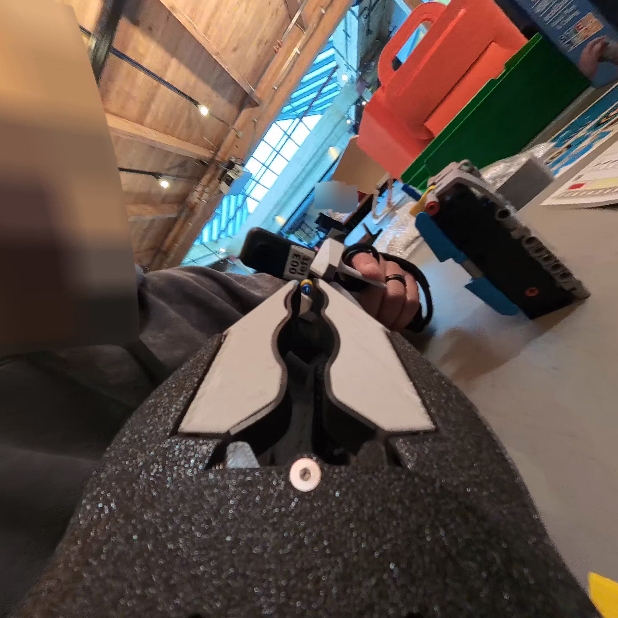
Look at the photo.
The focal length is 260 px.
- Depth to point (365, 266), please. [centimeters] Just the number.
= 19.4
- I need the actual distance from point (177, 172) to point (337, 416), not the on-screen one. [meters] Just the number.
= 5.569
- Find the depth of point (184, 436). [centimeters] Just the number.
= 6.3
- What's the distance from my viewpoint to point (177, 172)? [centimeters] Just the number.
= 453.0
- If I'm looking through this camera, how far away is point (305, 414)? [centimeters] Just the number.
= 31.3
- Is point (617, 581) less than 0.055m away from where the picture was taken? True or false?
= false
